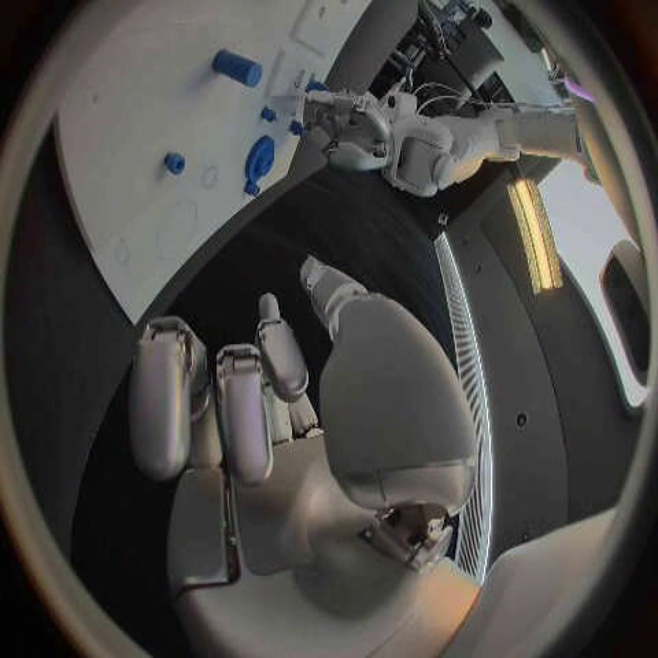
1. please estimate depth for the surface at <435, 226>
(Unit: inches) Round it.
84 inches
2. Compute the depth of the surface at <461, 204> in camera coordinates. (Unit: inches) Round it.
77 inches
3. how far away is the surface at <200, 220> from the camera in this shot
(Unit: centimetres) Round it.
19 centimetres
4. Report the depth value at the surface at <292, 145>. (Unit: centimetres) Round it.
30 centimetres
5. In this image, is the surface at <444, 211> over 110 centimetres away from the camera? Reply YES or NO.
YES
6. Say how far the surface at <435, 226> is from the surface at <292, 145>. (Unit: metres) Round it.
2.58 metres
